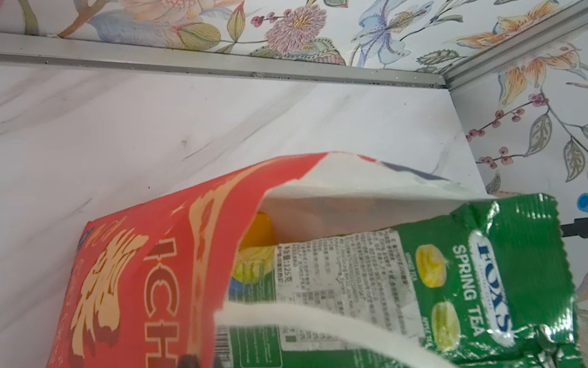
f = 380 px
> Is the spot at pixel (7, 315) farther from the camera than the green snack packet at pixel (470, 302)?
yep
